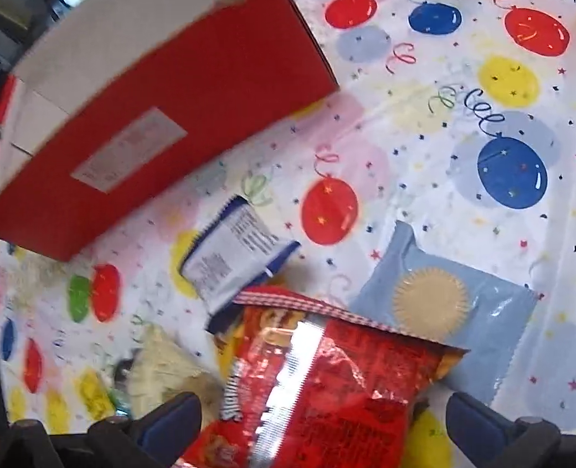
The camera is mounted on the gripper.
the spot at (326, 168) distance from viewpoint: 25.3 centimetres
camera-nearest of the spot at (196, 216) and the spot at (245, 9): the spot at (245, 9)
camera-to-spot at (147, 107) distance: 23.2 centimetres
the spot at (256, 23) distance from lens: 20.6 centimetres
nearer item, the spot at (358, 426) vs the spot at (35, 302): the spot at (358, 426)
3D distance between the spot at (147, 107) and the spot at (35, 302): 24.7 centimetres
